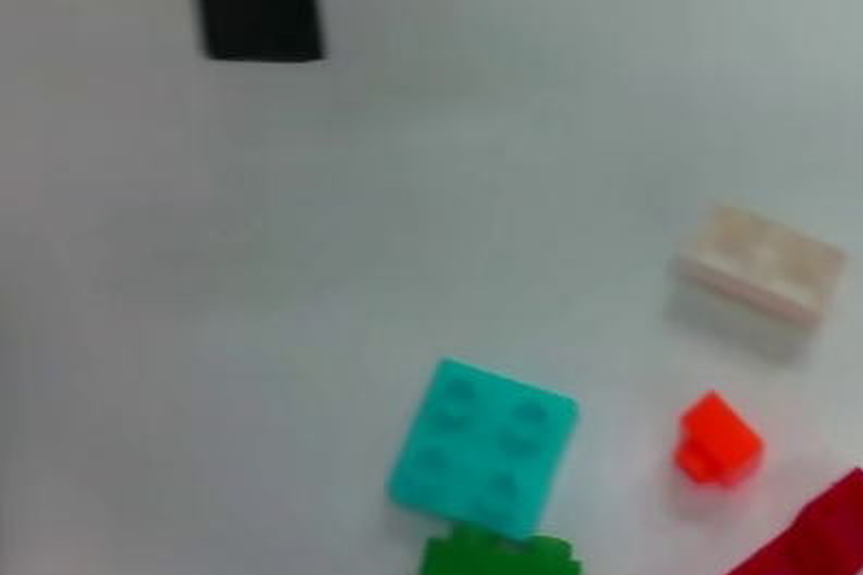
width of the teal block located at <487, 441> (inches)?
about 1.2 in
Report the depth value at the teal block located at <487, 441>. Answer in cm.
about 26.8 cm
